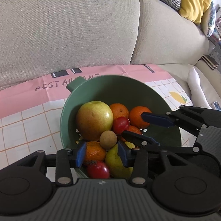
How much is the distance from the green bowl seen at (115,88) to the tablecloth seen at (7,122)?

~22.1 cm.

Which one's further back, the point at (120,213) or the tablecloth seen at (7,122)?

The tablecloth seen at (7,122).

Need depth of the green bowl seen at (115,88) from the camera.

~23.3 cm.

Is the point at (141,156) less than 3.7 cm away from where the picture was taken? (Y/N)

N.

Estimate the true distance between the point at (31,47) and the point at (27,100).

~13.2 cm.

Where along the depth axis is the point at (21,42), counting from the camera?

~20.5 cm.

